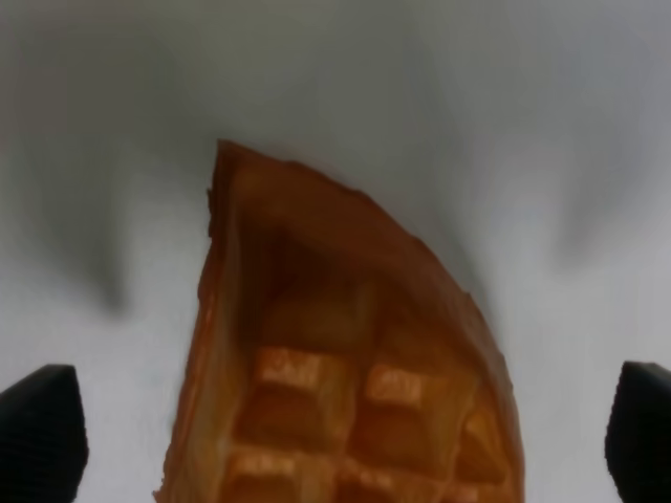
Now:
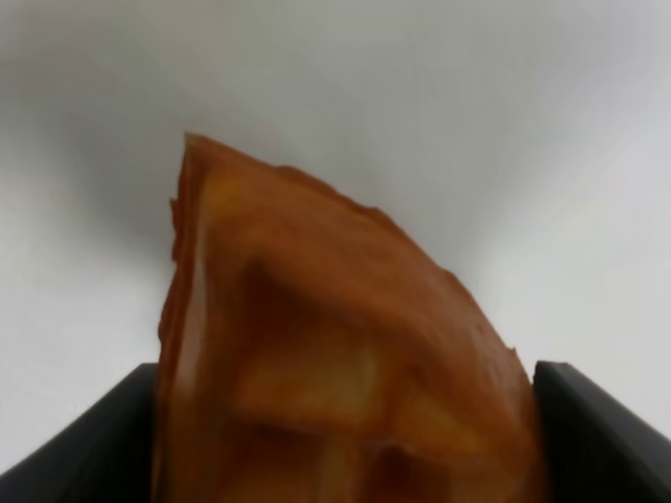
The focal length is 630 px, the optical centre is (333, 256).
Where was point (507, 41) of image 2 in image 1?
[620, 42]
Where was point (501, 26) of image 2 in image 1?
[616, 26]
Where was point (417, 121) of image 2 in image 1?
[513, 118]
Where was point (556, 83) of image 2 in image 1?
[664, 93]
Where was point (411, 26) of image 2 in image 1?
[521, 15]
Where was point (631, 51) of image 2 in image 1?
out of view
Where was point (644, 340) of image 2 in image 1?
out of view
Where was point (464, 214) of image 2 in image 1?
[548, 224]
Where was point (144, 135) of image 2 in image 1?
[223, 105]
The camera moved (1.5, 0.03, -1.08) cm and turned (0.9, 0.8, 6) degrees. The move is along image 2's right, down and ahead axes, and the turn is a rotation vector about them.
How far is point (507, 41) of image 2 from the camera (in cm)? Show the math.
Match in image 1: (620, 42)
Lens distortion: small
Corrected for the turn = (620, 42) rotated by (-0.9, -0.8, -6) degrees = (585, 26)
Parallax in x = 585 − 507 = 78 px
Pixels from centre = 585 − 333 = 252 px
Depth = (focal length × move right − pixels from centre × move ahead) / parallax = (630 × 1.5 − 252 × (-1.08)) / 78 = (945 − (-272.16)) / 78 = 1217.16 / 78 = 15.6 cm
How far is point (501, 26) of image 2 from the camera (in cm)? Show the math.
Match in image 1: (616, 26)
Lens distortion: small
Corrected for the turn = (616, 26) rotated by (-0.9, -0.8, -6) degrees = (579, 11)
Parallax in x = 579 − 501 = 78 px
Pixels from centre = 579 − 333 = 246 px
Depth = (focal length × move right − pixels from centre × move ahead) / parallax = (630 × 1.5 − 246 × (-1.08)) / 78 = (945 − (-265.68)) / 78 = 1210.68 / 78 = 15.5 cm
